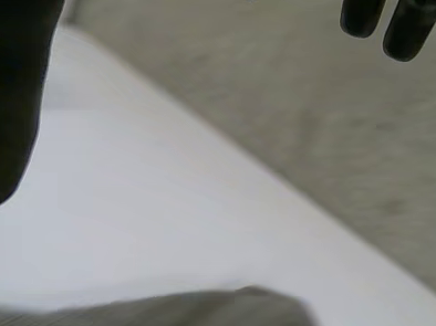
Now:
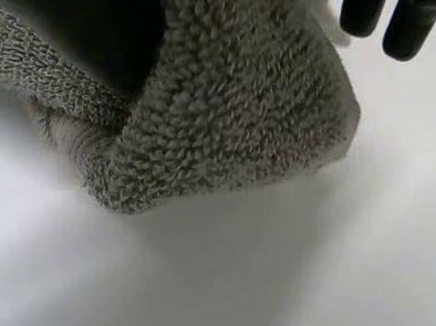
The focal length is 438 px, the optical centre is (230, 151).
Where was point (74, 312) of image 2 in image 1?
out of view
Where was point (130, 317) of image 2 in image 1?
out of view
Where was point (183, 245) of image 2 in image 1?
out of view
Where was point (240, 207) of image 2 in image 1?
out of view
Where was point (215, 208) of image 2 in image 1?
out of view
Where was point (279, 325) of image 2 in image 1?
out of view
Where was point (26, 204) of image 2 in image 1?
out of view
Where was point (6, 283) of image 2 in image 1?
out of view
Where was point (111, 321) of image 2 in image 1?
out of view
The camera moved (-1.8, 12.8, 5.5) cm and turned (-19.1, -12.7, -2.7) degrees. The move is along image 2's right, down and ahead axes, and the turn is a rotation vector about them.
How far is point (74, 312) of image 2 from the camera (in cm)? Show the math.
In image 1: out of view, so can't triangulate
Depth ≈ 25.9 cm
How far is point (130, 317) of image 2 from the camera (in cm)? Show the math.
In image 1: out of view, so can't triangulate
Depth ≈ 26.4 cm
